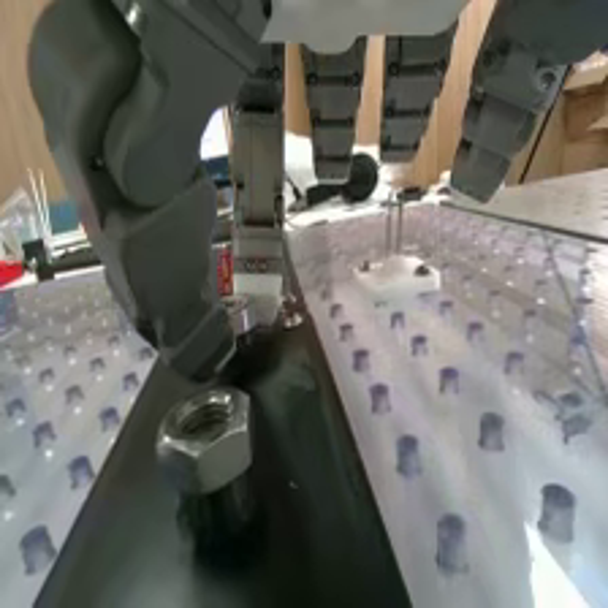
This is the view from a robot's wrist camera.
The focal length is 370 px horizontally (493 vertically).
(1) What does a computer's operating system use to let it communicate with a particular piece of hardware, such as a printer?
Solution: A device driver
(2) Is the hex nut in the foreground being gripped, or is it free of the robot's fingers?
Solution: It is free of the fingers, sitting just below one of them.
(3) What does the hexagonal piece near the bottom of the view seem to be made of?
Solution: Shiny metal
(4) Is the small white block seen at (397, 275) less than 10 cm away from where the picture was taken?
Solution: No.
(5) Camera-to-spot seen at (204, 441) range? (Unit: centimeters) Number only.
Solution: 7.3
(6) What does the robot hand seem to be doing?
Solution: It seems to be reaching down to handle small metal hardware on the work surface.
